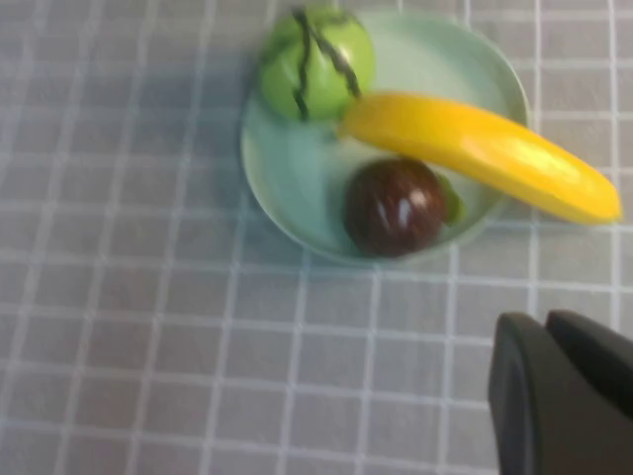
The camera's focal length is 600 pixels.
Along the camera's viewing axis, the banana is 33.2 centimetres out.
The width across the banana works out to 3.7 centimetres.
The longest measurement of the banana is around 16.5 centimetres.
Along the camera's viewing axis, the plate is 41.6 centimetres out.
